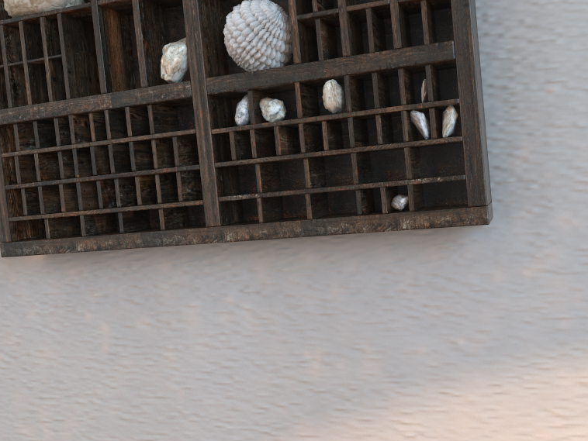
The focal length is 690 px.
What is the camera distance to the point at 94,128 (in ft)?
2.10

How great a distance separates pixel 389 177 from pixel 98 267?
319mm

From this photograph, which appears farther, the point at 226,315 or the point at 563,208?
the point at 226,315

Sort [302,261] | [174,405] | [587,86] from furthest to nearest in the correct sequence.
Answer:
[174,405] → [302,261] → [587,86]

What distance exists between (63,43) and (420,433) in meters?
0.48

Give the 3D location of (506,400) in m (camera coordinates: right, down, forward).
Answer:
(0.18, 0.15, 0.58)

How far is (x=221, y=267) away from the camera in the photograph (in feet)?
2.19

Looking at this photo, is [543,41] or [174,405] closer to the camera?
[543,41]

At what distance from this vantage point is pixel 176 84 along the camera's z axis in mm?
604

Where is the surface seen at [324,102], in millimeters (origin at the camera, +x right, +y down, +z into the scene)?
(25, -97, 564)

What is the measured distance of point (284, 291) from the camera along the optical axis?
0.65 metres

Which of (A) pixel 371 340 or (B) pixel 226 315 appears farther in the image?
(B) pixel 226 315

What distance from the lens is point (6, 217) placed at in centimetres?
68

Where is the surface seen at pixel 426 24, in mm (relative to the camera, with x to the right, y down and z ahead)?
(103, -153, 532)

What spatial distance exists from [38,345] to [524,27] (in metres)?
0.58

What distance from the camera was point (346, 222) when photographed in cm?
56

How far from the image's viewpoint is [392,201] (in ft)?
1.84

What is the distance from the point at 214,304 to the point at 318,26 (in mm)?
282

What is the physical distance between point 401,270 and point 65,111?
0.34 metres

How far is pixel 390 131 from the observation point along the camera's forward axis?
1.92ft

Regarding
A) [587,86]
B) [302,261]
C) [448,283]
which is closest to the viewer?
[587,86]

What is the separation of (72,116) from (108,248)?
13cm

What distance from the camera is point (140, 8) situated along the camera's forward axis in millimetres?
612
